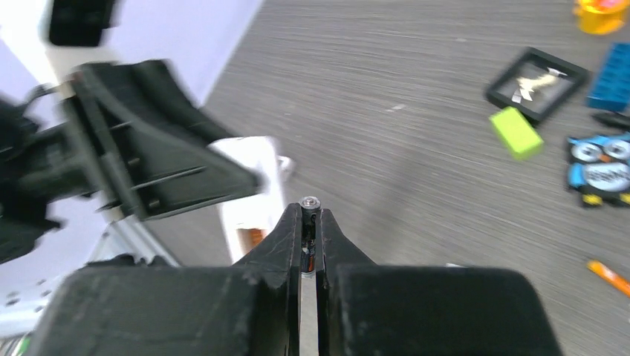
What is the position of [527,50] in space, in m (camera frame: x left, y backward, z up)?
(-0.241, -0.363, 0.148)

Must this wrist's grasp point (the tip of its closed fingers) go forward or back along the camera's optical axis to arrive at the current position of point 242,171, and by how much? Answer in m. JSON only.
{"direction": "forward", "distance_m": 0.046}

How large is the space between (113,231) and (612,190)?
83.9 centimetres

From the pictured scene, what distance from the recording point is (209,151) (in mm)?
198

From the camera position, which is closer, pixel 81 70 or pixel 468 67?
pixel 81 70

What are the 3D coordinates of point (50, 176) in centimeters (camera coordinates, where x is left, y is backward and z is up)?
(19.9, -23.7, 0.2)

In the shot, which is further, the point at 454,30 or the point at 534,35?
the point at 454,30

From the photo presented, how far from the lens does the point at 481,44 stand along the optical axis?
413 millimetres

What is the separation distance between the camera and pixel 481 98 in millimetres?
389

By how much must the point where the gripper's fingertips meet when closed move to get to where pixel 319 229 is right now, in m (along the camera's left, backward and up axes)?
(-0.004, 0.036, -0.001)

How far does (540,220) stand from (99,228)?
0.819 m

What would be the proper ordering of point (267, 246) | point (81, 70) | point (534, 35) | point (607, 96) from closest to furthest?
1. point (267, 246)
2. point (81, 70)
3. point (607, 96)
4. point (534, 35)

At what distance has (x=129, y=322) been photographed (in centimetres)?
3.1

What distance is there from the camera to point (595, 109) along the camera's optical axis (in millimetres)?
324

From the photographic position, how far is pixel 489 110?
379 mm

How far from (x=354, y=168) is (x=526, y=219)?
21.1 centimetres

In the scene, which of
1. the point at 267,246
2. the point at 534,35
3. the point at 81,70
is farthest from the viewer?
the point at 534,35

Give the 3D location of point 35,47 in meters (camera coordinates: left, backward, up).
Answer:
(0.166, -0.188, 0.078)

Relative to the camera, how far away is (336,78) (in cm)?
52.5

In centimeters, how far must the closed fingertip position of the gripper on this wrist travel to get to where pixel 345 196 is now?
29.3

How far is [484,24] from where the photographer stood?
422 millimetres

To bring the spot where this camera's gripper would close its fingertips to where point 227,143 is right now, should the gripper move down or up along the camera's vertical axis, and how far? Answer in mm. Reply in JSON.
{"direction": "up", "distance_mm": 40}

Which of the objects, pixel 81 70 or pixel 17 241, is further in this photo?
pixel 17 241

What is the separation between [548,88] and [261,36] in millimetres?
535

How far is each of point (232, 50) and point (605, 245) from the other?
0.716 meters

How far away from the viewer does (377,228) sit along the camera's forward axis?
1.309ft

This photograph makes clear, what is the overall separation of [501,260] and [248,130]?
0.448m
